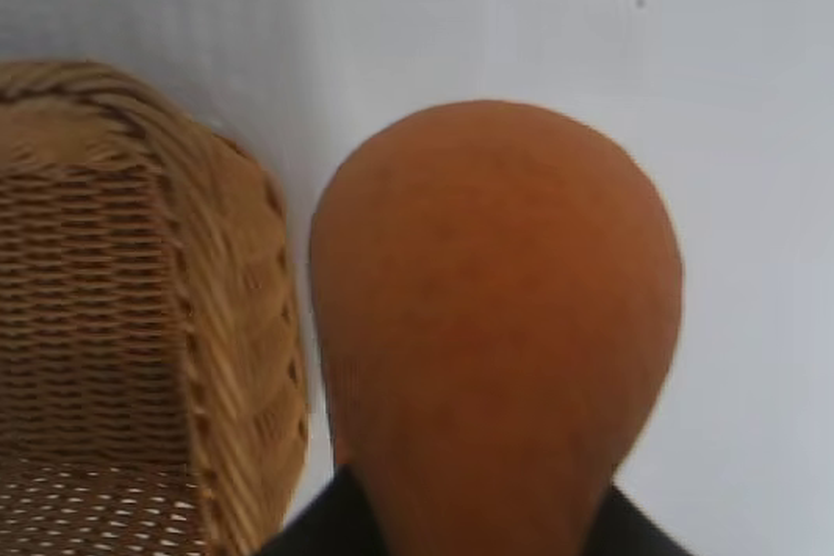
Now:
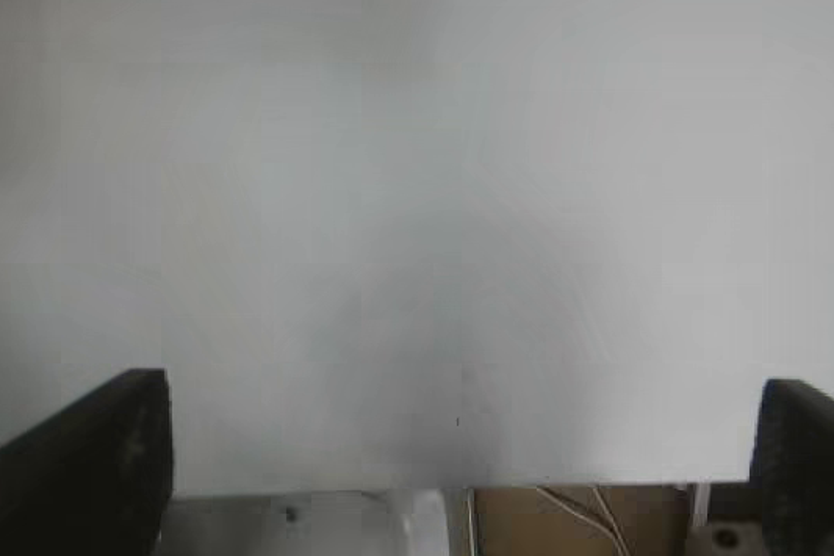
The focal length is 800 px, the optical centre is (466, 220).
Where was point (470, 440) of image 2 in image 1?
out of view
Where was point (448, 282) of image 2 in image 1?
out of view
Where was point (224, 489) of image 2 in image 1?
out of view
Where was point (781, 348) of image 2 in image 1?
out of view
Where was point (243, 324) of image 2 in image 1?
out of view
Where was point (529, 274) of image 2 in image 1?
out of view
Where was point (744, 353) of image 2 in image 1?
out of view
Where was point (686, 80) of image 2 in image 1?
out of view
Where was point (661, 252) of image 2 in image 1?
out of view
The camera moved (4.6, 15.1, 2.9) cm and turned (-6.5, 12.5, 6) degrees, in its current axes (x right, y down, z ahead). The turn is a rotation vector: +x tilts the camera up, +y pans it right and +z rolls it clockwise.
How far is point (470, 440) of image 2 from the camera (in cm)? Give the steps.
Match in image 1: out of view, so can't triangulate
Depth by eye ~ 32.0 cm
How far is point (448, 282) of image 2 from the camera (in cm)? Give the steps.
Match in image 1: out of view, so can't triangulate
Depth by eye ~ 30.3 cm
